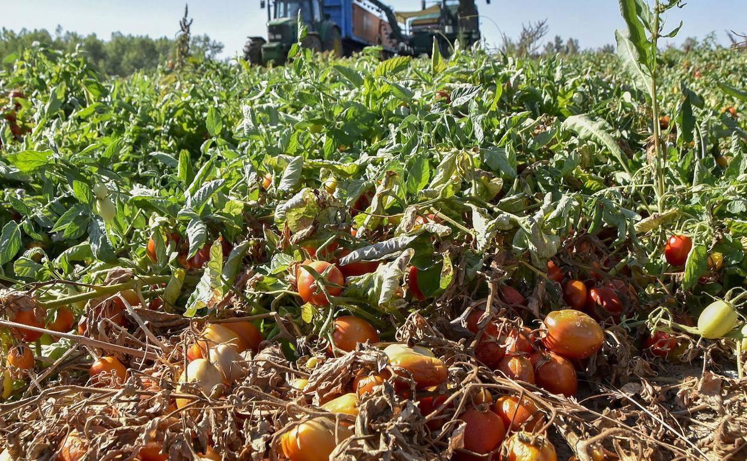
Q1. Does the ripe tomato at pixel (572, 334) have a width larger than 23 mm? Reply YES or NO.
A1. YES

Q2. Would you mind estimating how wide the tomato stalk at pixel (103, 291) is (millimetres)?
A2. 9 mm

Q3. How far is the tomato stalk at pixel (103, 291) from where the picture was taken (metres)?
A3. 0.894 m

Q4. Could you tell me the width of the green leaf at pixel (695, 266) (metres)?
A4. 0.030 m

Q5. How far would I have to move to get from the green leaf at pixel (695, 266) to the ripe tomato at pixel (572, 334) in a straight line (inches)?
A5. 8.4 in

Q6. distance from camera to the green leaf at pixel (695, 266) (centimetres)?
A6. 89.9 cm

